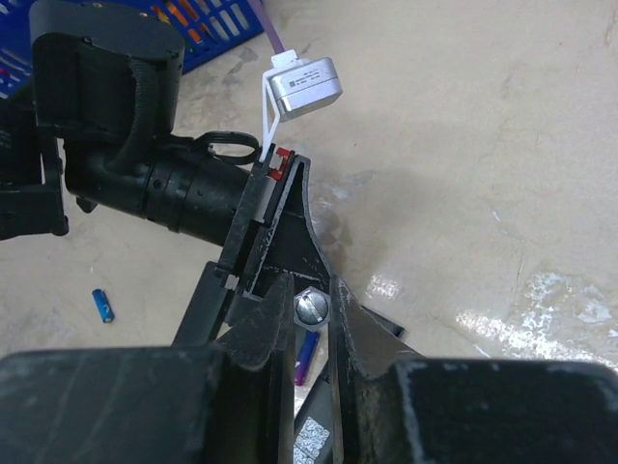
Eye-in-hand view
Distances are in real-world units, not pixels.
The vector from the spot at pixel <324, 85> to the spot at pixel <437, 167> has a length of 5.2 inches.
The distance between the camera and the spot at pixel <255, 246> comes out to 9.5 inches.
The distance from the camera to the spot at pixel <248, 200> is 9.1 inches.
From the look of it, the spot at pixel <576, 210> is 10.2 inches from the camera.
Seen from the camera, the spot at pixel <153, 263> lies at a depth of 15.9 inches.
Between the spot at pixel <311, 311> and the spot at pixel <437, 167>, the one more in the foreground is the spot at pixel <311, 311>.
